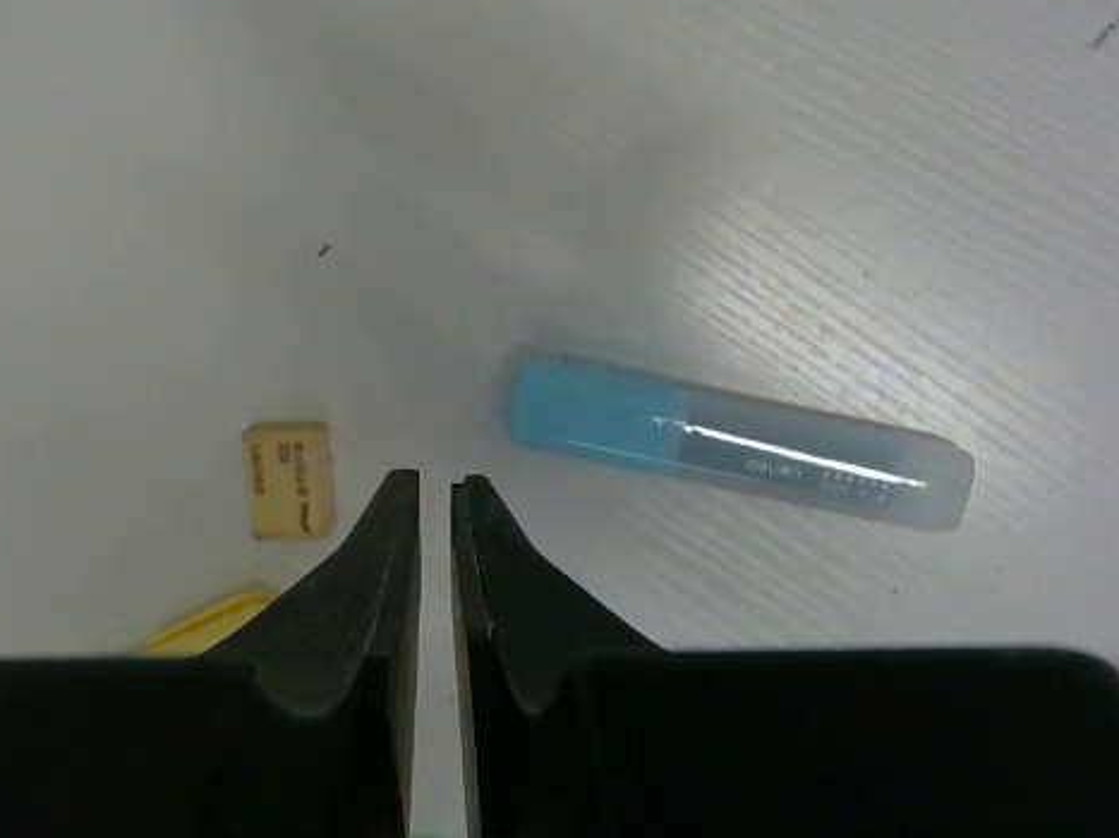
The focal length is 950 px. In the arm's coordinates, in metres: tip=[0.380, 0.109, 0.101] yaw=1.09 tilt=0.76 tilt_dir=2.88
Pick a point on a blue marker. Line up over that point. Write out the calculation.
Blue marker: pixel (585, 410)
Spot straight below the gripper: (514, 394)
Gap right in the picture ≈ 0.019 m
Gap up in the picture ≈ -0.004 m
Picture right, in the arm's axes = (cos(yaw), sin(yaw)) = (cos(1.09), sin(1.09)) = (0.462, 0.887)
Picture up, in the arm's axes = (-sin(yaw), cos(yaw)) = (-0.887, 0.462)
Move = gap right * picture right + gap up * picture up = 0.019 * (0.462, 0.887) + (-0.004) * (-0.887, 0.462) = (0.012, 0.015) m
Goal = tip + move = (0.380, 0.109) + (0.012, 0.015) = (0.392, 0.124) m
Distance to move = sqrt(0.012^2 + 0.015^2) = 0.019 m
Lined up to begin with (within 0.02 m)? 0.019 < 0.02, so yes
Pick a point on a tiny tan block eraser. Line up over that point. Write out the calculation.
Tiny tan block eraser: pixel (286, 453)
Spot straight below the gripper: (514, 394)
Gap right in the picture ≈ -0.065 m
Gap up in the picture ≈ -0.019 m
Picture right, in the arm's axes = (cos(yaw), sin(yaw)) = (cos(1.09), sin(1.09)) = (0.462, 0.887)
Picture up, in the arm's axes = (-sin(yaw), cos(yaw)) = (-0.887, 0.462)
Move = gap right * picture right + gap up * picture up = -0.065 * (0.462, 0.887) + (-0.019) * (-0.887, 0.462) = (-0.013, -0.066) m
Goal = tip + move = (0.380, 0.109) + (-0.013, -0.066) = (0.367, 0.043) m
Distance to move = sqrt((-0.013)^2 + (-0.066)^2) = 0.067 m
Lined up to begin with (within 0.02 m)? 0.067 >= 0.02, so no
